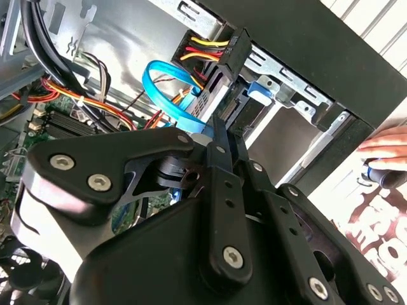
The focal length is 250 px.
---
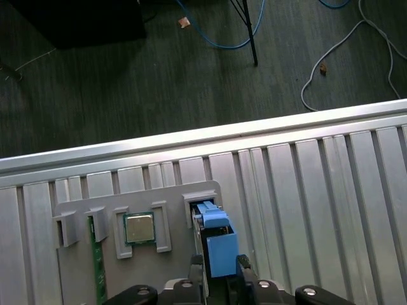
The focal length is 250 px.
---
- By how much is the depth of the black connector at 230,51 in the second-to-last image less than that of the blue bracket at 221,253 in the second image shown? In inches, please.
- 1.4 inches
